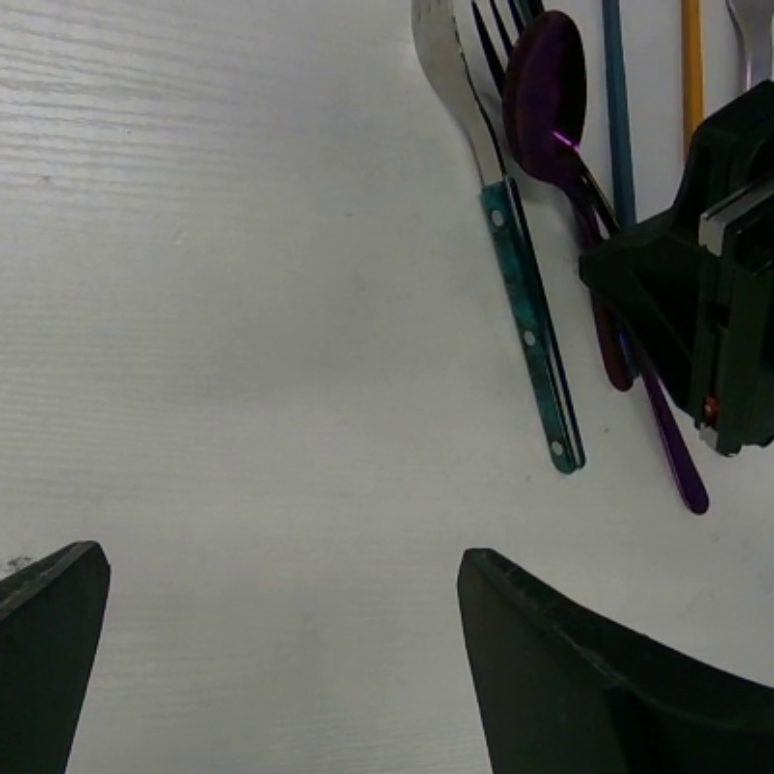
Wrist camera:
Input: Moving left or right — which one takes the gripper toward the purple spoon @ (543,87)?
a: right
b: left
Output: a
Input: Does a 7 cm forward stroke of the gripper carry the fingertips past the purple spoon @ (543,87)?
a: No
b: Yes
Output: a
